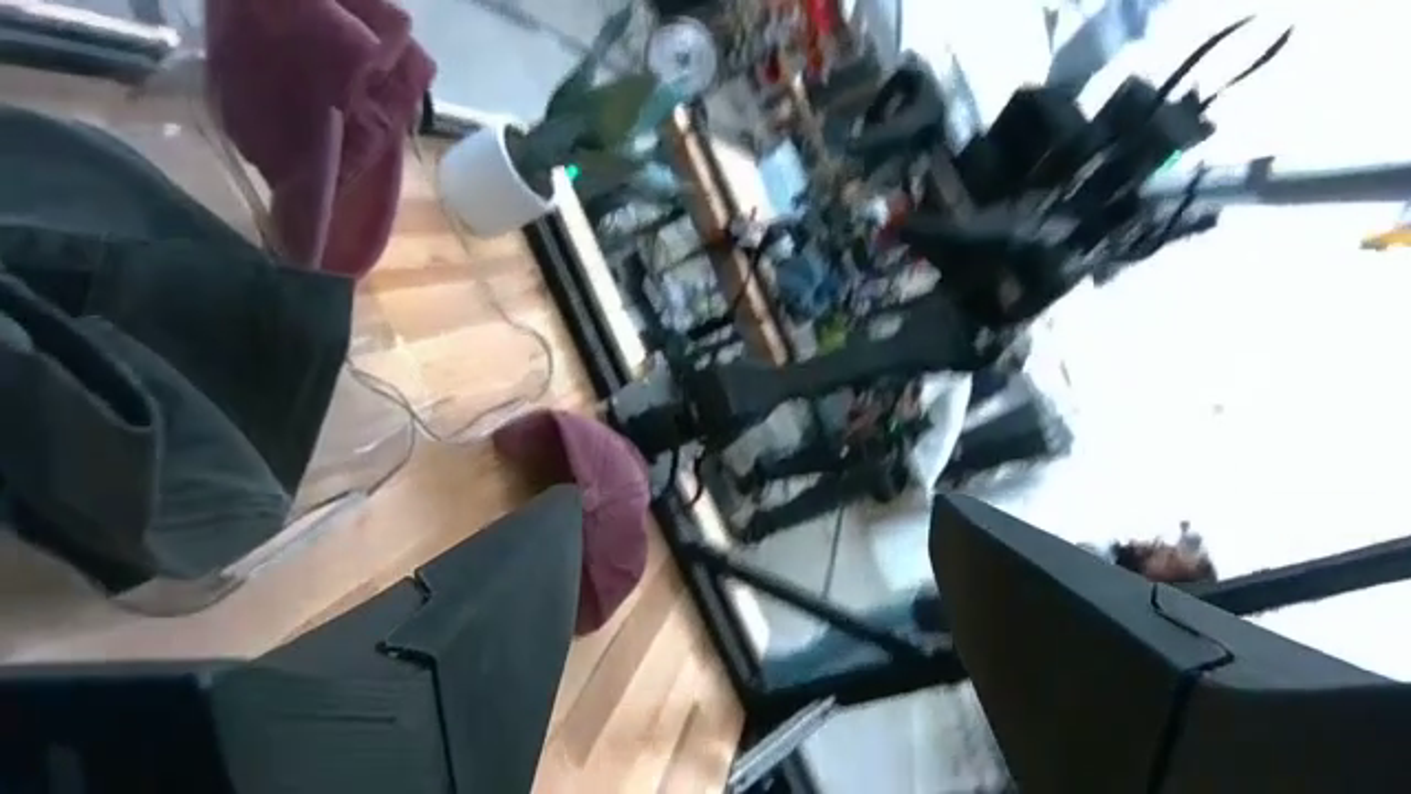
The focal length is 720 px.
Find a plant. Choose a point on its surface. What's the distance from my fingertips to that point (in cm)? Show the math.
Where the fingertips would meet: pixel (777, 527), depth ≈ 11.0 cm
Plant: pixel (600, 113), depth ≈ 62.5 cm
Forward = object depth - fingertip depth = 62.5 - 11.0 = 51.5 cm
Right of the fingertips ≈ -10.7 cm
Down from the fingertips ≈ -27.3 cm
Distance = √(forward² + right² + down²) = √(51.5² + (-10.7)² + (-27.3)²) = 59.3 cm
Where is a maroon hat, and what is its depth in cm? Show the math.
Location: (565, 448)
Edges: (551, 411), (629, 591)
Apparent span = √((629 - 551)² + (591 - 411)²) = 196 px
Physical span ≈ 16.2 cm
Depth = focal length · physical span / apparent span = 720 · 16.2 / 196 = 59.5 cm
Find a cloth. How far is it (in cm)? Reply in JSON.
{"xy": [320, 76], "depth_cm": 33.0}
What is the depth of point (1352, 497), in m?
3.666
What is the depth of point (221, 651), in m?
0.347
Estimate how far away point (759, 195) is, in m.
2.233
